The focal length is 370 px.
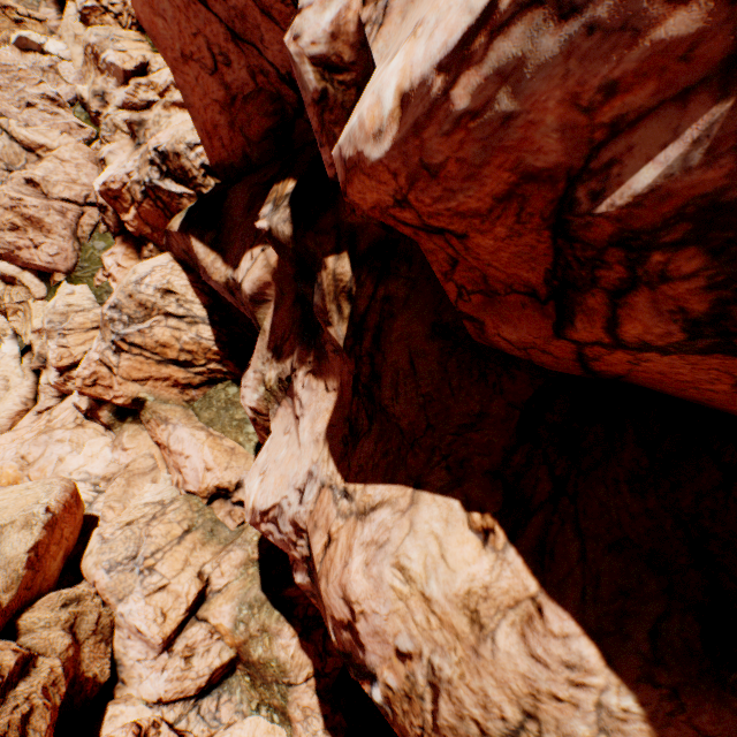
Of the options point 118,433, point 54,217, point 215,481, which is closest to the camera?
point 215,481

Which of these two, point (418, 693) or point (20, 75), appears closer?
point (418, 693)

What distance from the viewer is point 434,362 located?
34.4ft

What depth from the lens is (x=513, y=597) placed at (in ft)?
23.5

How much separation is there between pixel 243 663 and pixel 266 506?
13.6 m

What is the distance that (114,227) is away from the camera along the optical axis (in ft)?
104

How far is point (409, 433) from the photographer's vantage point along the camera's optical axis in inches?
418

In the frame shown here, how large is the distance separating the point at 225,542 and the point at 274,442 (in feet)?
35.5

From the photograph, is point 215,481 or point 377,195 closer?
point 377,195

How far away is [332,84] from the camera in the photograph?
9.84 m

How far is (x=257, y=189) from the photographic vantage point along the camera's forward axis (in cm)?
2047

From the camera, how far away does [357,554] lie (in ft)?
32.4

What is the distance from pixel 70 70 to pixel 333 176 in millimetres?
44127

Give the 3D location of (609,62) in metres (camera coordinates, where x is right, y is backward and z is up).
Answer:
(2.53, -3.87, 3.21)

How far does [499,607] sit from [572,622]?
1289mm

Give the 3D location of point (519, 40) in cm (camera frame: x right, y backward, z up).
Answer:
(176, -429, 382)

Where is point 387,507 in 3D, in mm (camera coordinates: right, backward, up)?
(509, -9875, -3719)

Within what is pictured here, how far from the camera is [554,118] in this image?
4.44 meters

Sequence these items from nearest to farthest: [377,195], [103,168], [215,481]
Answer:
[377,195], [215,481], [103,168]

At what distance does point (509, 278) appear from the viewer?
7441 millimetres

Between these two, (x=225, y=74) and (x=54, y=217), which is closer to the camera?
(x=225, y=74)

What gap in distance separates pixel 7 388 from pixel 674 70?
4655 cm

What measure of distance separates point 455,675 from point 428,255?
9.22m
